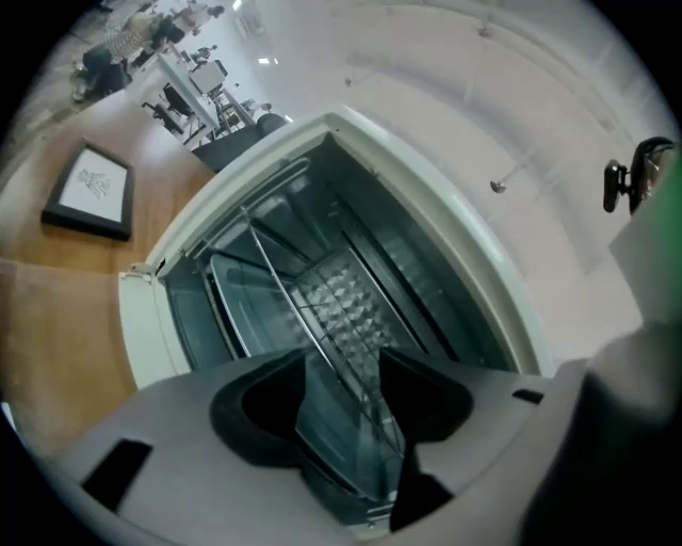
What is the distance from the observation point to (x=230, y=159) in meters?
0.559

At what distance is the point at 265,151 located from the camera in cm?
11.3

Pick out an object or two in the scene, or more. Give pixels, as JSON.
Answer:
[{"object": "thin metal bar", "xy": [273, 272]}, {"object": "tray", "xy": [228, 305]}, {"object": "wire rack", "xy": [320, 294]}]

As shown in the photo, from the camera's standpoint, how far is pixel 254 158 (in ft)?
0.370
